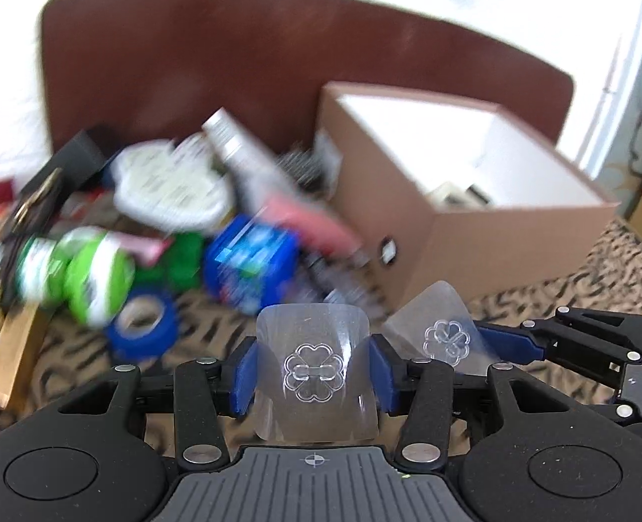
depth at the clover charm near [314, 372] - 12.9 centimeters
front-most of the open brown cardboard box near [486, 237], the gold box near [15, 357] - the gold box
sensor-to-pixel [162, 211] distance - 24.7 centimeters
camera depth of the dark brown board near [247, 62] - 38.7 centimeters
